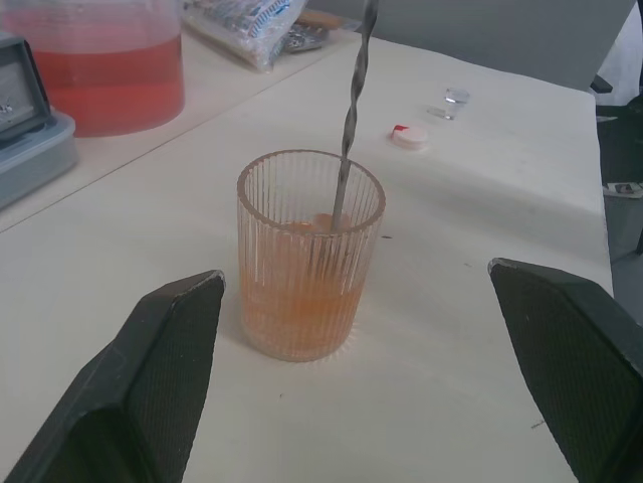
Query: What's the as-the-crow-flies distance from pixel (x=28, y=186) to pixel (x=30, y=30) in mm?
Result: That's roughly 119 millimeters.
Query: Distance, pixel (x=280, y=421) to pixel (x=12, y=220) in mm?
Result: Around 238 millimeters.
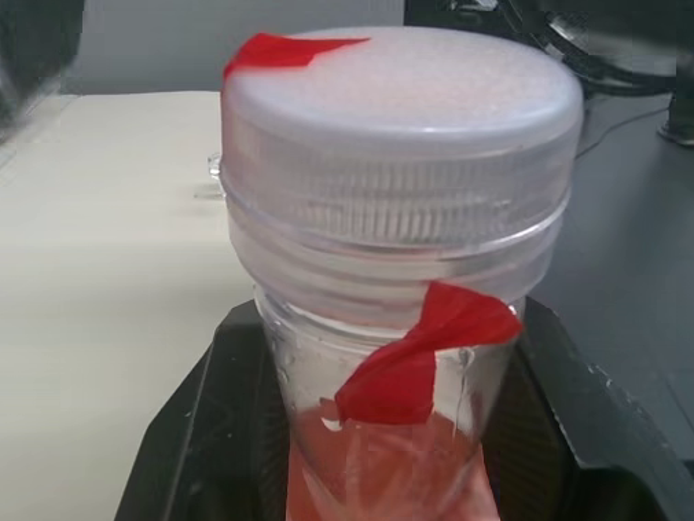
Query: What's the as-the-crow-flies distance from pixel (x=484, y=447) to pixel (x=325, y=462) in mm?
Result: That's roughly 22 millimeters.
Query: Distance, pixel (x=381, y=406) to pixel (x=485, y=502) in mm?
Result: Around 32 millimeters.
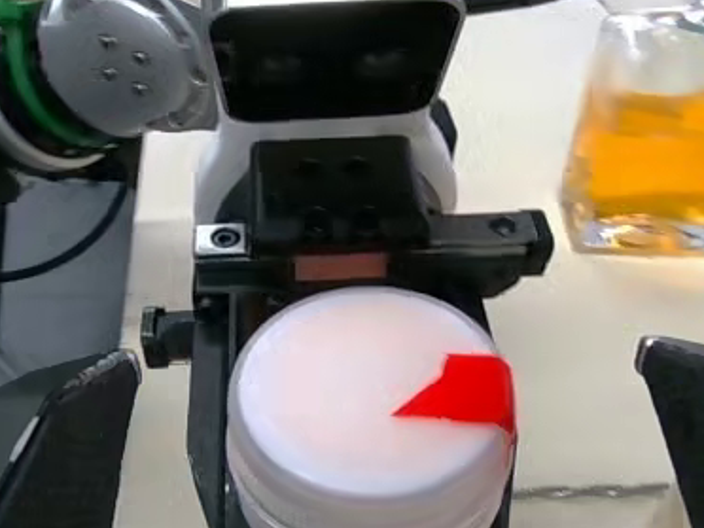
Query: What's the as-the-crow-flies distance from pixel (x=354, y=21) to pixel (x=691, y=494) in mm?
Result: That's roughly 84 millimeters.
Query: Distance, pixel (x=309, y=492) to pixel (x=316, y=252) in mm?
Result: Around 73 millimeters.
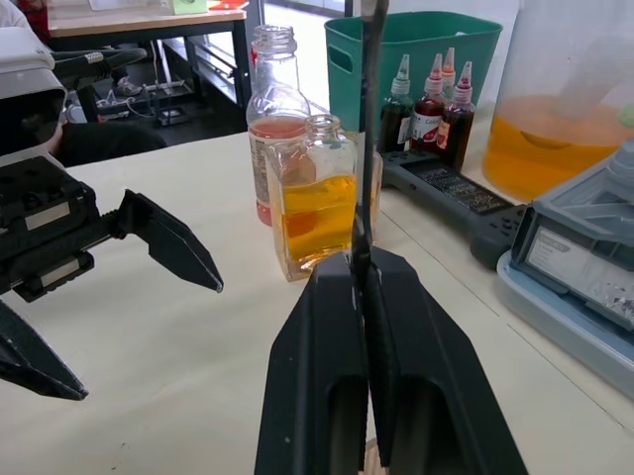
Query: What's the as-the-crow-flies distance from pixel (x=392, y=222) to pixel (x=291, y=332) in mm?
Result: That's roughly 381 millimeters.
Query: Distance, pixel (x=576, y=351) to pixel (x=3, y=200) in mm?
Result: Around 359 millimeters.
